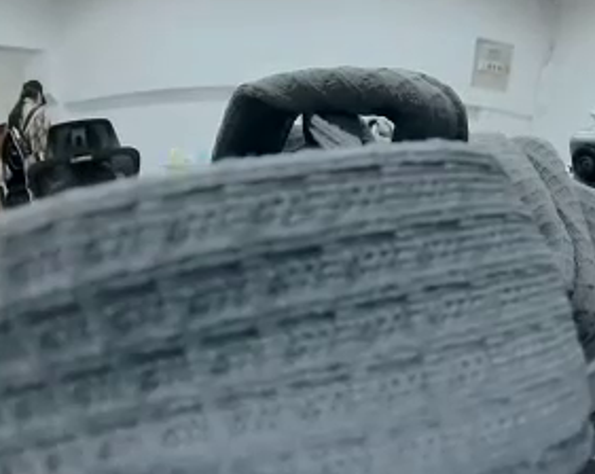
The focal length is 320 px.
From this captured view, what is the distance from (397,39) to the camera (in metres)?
3.05

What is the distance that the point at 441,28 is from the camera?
9.666 ft

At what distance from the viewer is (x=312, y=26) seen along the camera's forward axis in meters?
3.09

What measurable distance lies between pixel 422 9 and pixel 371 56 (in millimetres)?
752

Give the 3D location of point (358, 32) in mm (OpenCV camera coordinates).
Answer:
(541, -2142, 3072)

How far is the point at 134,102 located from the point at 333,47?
88.83 inches

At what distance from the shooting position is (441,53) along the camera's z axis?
3.05 meters

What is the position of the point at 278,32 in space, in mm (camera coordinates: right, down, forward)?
(-269, -2104, 3147)

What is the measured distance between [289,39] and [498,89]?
236.9cm

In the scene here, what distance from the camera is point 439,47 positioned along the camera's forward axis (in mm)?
3025

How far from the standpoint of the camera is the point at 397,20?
297.7 cm

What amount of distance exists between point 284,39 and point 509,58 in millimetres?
2471

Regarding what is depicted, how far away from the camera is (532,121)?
10.336 feet

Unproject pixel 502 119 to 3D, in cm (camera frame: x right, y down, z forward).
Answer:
(232.6, -148.1, 320.7)

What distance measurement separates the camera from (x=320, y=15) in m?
3.04

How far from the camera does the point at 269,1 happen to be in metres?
3.03
